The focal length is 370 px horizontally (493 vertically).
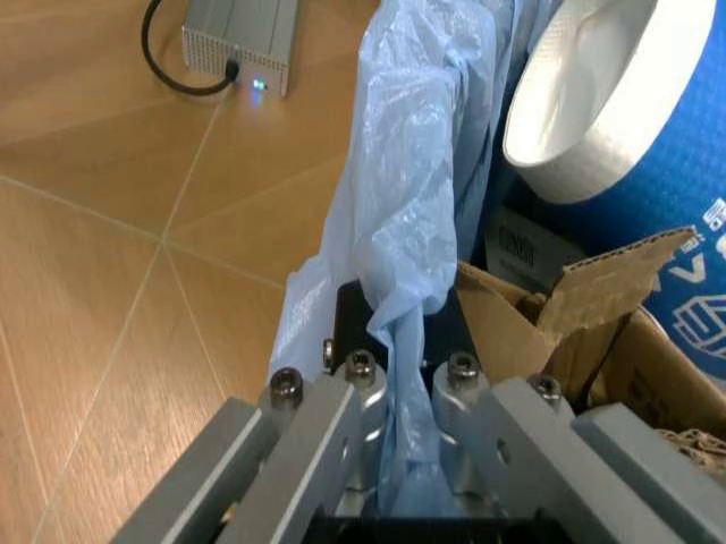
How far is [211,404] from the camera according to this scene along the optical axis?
1.207 feet

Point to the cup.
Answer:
(634, 136)

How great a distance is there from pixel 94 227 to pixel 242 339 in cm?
18.3

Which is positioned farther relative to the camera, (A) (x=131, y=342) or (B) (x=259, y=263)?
(B) (x=259, y=263)

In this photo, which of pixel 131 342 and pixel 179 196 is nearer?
pixel 131 342

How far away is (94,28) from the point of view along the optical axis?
482mm

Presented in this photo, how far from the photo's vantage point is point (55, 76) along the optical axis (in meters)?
0.442

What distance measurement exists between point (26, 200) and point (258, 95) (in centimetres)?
28.3

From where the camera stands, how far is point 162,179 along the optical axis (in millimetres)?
436

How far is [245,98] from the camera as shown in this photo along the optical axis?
1.692 feet

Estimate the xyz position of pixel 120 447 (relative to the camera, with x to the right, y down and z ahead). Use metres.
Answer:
(-0.219, 0.119, 0.334)

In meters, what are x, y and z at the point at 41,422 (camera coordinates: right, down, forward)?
(-0.283, 0.099, 0.324)

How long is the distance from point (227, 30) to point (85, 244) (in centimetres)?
27.3

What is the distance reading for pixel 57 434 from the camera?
32.3cm

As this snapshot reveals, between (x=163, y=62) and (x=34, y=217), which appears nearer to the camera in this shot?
(x=34, y=217)

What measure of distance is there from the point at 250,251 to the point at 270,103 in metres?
0.186

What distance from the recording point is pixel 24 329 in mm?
343

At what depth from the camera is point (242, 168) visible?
1.555ft
